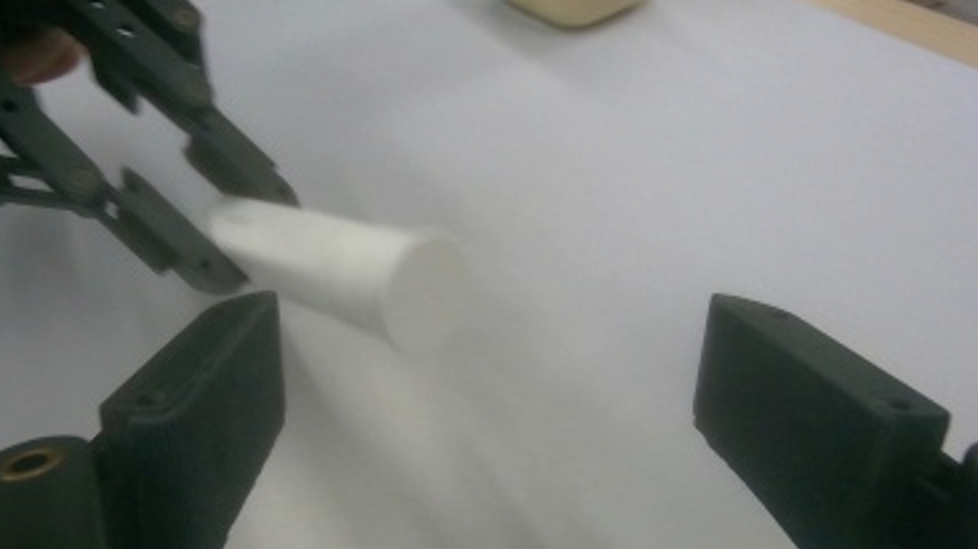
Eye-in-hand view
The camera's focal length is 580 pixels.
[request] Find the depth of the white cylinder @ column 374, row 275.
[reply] That's 12.4 cm.
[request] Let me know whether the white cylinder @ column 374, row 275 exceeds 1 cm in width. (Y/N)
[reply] Y
